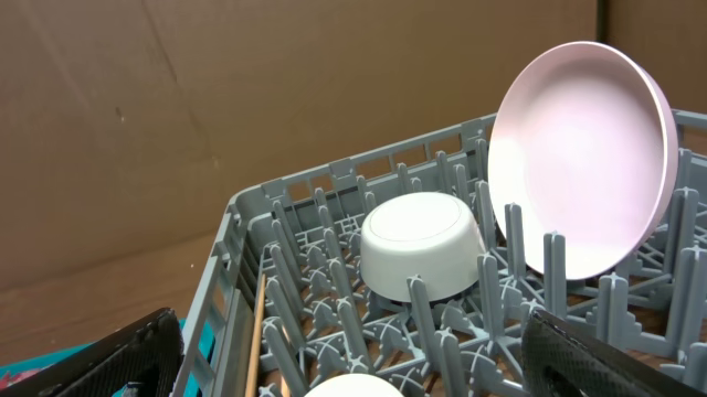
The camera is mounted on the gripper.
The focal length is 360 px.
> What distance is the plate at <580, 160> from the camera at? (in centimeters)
About 29.2 cm
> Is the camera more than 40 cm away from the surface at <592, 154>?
No
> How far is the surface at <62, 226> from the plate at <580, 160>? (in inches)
About 29.3 in
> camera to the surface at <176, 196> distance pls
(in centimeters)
About 59.8 cm
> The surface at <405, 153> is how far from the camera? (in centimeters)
About 52.7 cm
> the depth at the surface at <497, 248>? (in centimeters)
About 36.9 cm
